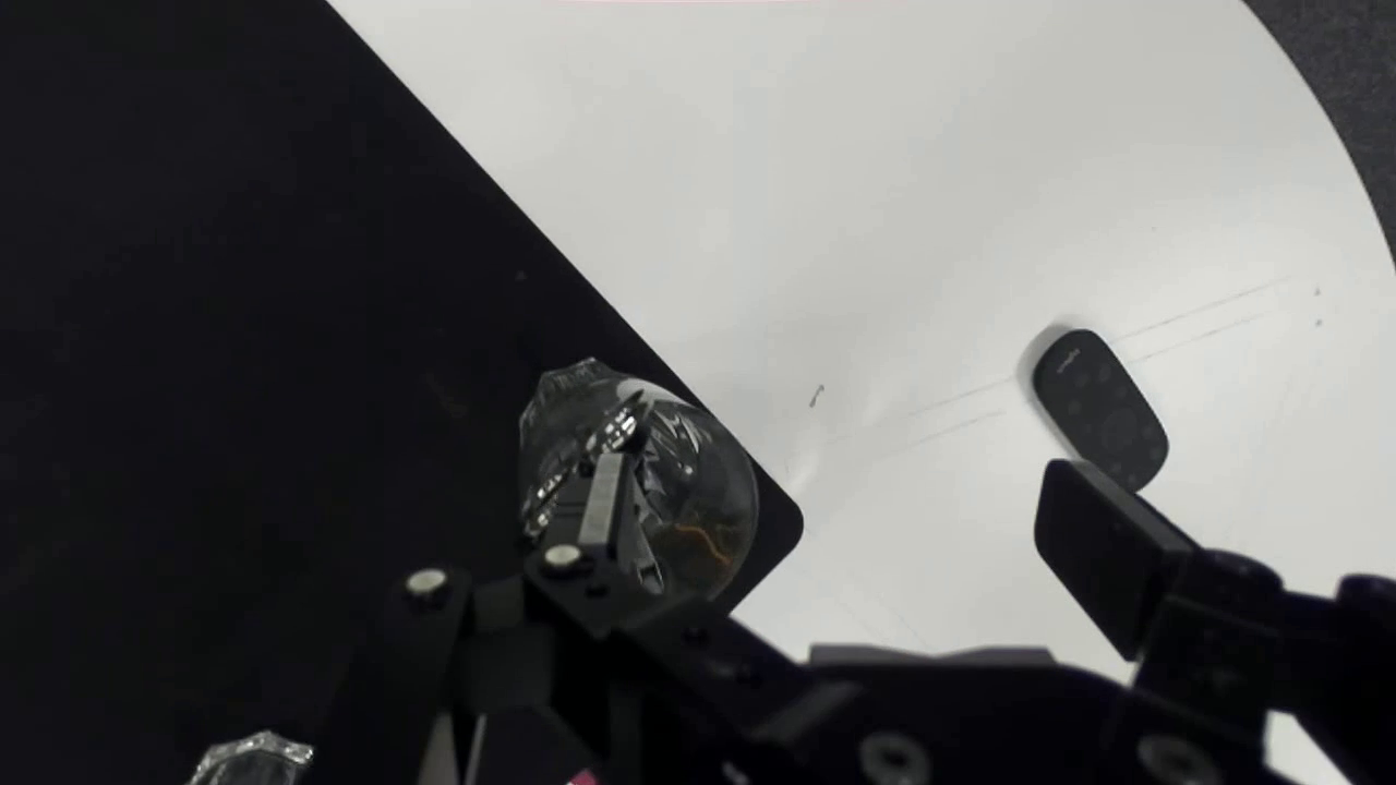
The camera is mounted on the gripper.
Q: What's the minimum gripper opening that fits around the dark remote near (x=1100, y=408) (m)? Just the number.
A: 0.058
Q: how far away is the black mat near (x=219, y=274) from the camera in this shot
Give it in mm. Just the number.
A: 318
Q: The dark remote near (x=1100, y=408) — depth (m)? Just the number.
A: 0.470
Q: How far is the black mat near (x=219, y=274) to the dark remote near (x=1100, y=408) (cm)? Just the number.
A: 46.0
